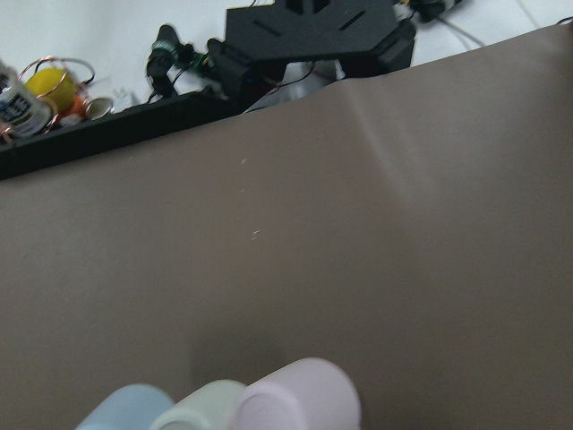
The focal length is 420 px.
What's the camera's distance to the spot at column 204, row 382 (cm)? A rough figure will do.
43 cm

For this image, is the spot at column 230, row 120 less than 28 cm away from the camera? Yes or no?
no

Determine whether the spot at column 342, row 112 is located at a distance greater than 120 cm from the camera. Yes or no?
no

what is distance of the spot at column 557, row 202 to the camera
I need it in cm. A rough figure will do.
46 cm

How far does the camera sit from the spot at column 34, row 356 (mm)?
475 mm

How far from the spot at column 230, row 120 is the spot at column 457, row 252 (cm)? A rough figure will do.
35 cm

